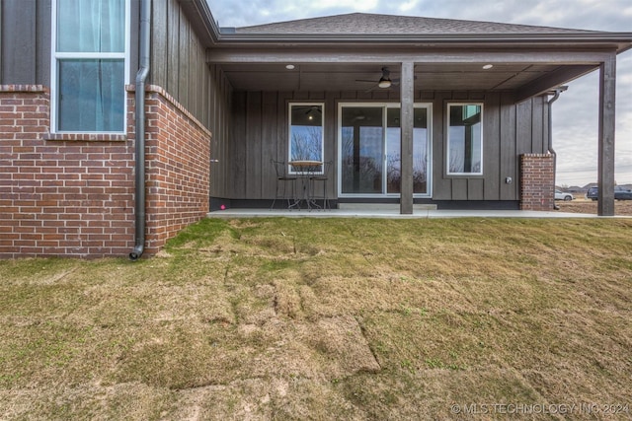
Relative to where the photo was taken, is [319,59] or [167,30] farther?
[319,59]

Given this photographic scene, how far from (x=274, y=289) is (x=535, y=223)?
3.69 m

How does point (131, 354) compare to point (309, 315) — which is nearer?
point (131, 354)

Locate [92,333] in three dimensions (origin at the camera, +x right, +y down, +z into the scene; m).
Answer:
(-1.22, 0.67, 1.68)

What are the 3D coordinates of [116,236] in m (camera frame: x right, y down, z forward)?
(-1.83, 0.23, 2.82)

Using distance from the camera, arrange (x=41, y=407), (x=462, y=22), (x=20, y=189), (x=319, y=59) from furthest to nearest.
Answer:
(x=462, y=22), (x=319, y=59), (x=20, y=189), (x=41, y=407)

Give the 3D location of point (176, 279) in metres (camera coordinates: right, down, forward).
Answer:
(-1.08, 0.53, 2.38)

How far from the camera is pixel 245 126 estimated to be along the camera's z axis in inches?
250

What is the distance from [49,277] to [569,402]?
332cm

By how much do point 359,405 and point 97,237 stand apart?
8.92 ft

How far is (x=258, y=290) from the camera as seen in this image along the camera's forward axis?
226 centimetres

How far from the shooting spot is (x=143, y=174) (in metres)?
2.74

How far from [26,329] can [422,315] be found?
228 cm

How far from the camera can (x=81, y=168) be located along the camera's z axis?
2.80 metres

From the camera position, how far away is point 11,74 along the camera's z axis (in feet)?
9.08

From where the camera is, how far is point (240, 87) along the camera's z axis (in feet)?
20.1

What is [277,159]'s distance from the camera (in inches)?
253

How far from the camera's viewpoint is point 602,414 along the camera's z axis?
49.9 inches

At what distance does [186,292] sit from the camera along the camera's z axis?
2.19 metres

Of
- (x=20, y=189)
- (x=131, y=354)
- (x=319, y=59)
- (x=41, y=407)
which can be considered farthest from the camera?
(x=319, y=59)

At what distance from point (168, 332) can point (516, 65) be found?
612cm

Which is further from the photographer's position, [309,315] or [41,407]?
[309,315]

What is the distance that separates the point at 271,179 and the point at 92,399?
531cm
